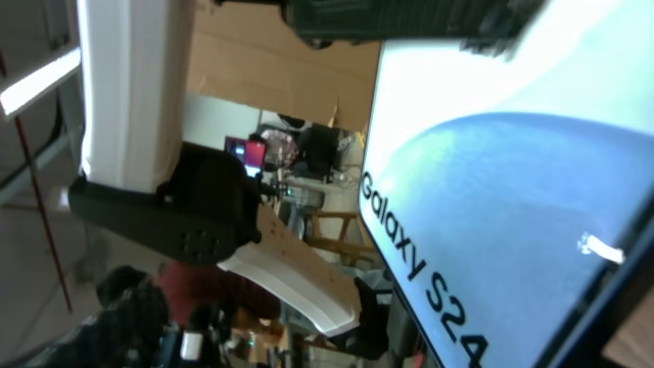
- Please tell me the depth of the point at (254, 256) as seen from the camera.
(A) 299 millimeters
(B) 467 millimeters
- A
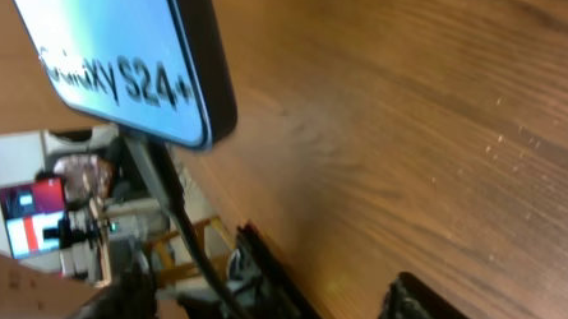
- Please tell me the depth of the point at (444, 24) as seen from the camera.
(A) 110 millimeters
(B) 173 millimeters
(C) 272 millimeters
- C
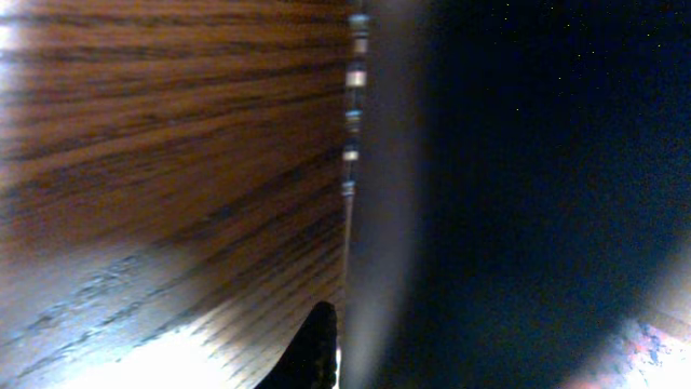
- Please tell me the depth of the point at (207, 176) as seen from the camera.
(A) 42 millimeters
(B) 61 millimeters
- B
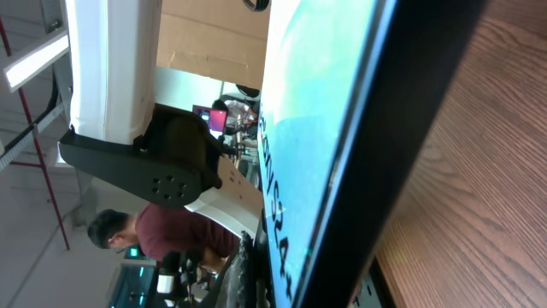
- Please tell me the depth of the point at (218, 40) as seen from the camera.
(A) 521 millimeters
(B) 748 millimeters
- B
